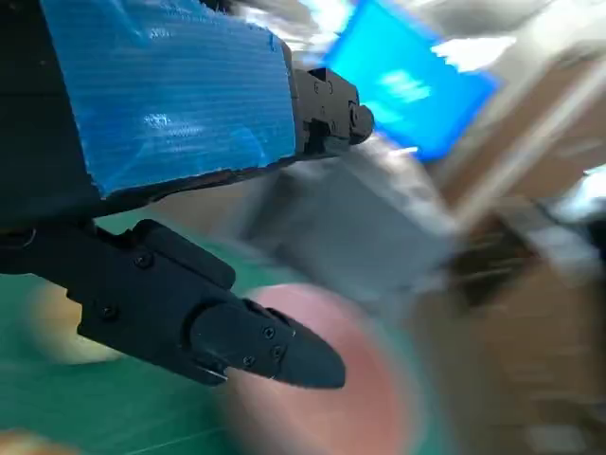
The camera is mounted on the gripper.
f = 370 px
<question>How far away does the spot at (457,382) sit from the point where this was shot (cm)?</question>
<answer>I'd estimate 195.7cm.</answer>
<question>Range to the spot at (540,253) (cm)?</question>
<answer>It's 229.2cm away.</answer>
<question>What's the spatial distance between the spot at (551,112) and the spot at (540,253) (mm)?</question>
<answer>Somewhere around 1364mm.</answer>
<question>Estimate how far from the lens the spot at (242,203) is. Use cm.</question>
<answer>Roughly 164.5cm.</answer>
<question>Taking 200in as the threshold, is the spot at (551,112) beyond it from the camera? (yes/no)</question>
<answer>No</answer>
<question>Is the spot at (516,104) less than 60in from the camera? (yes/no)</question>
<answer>No</answer>
